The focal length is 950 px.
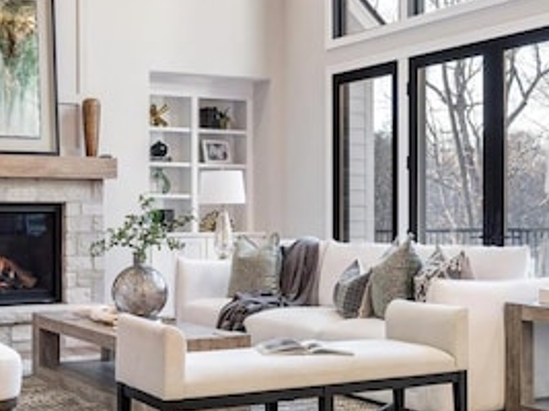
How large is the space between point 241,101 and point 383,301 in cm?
401

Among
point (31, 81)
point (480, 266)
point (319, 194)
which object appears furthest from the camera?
point (319, 194)

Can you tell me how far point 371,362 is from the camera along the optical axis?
3713 millimetres

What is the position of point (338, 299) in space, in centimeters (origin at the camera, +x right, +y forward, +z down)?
(34, 532, 51)

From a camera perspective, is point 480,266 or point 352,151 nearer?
point 480,266

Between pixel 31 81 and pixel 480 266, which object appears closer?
pixel 480 266

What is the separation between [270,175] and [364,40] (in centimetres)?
154

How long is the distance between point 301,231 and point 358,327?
3.45 metres

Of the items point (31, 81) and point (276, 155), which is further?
point (276, 155)

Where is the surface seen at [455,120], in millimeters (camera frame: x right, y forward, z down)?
(1256, 6986, -602)

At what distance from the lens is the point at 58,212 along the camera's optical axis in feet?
23.2

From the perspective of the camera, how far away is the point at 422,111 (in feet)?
23.8

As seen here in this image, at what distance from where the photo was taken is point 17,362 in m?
3.71

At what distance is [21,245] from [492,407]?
12.7ft

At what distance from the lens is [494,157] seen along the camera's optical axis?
21.8 feet

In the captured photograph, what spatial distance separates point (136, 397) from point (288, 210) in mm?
5116

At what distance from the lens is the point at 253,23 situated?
8.33 m

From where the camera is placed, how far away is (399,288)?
494 centimetres

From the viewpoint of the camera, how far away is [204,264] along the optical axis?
629 centimetres

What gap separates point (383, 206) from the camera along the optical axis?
25.0 feet

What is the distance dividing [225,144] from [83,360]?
10.7 feet

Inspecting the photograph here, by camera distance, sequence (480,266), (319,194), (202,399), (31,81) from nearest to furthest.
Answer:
(202,399), (480,266), (31,81), (319,194)

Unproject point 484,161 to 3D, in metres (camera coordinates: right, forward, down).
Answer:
(1.40, 6.72, -0.30)
